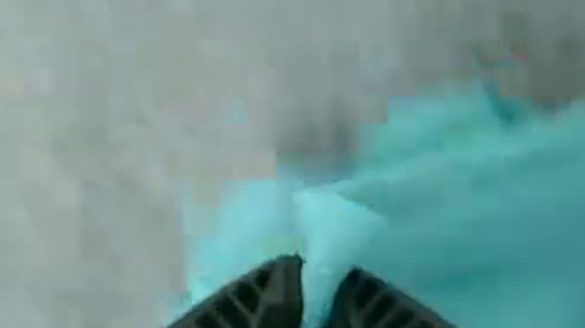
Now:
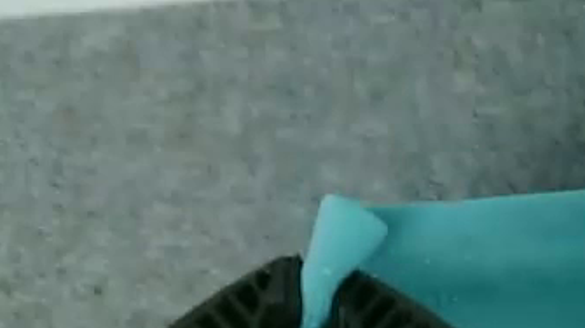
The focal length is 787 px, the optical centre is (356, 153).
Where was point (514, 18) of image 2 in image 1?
out of view
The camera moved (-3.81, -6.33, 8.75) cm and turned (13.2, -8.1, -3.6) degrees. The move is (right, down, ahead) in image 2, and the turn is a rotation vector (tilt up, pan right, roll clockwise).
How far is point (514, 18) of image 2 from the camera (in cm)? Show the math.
In image 1: out of view, so can't triangulate
Estimated depth ~ 32.9 cm
